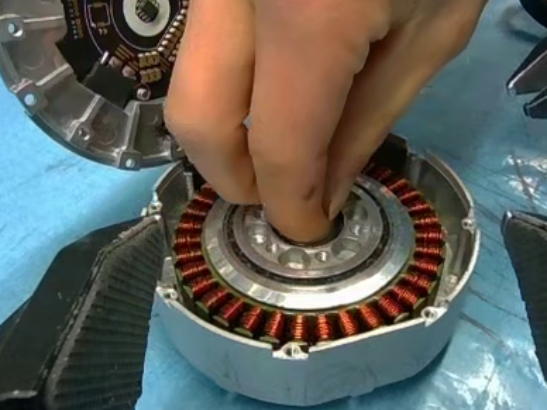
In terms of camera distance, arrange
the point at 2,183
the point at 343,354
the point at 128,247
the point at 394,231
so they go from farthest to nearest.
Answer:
1. the point at 2,183
2. the point at 394,231
3. the point at 343,354
4. the point at 128,247

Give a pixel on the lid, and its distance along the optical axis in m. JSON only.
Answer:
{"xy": [86, 2], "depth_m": 0.130}

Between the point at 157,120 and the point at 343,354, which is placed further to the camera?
the point at 157,120

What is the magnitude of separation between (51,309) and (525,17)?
30.2 cm

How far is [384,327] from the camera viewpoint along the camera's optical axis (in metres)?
0.114

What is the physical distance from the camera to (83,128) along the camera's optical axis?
0.135 m

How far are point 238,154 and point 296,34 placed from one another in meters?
0.036

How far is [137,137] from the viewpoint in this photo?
0.474 ft

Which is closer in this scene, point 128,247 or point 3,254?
point 128,247

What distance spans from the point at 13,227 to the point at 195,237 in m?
0.074

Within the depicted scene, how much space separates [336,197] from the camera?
136 millimetres

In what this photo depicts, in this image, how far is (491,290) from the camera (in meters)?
0.159

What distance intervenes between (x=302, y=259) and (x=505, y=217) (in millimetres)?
49

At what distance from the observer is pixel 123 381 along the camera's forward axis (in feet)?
0.264

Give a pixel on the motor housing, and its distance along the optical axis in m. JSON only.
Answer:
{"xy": [309, 290], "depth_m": 0.127}

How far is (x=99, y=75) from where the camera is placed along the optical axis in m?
0.136

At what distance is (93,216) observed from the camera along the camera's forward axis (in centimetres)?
18.2

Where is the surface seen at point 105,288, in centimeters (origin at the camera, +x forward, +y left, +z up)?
(7.4, 2.2, -1.1)

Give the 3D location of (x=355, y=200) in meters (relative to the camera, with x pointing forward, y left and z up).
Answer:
(0.150, -0.022, 0.001)
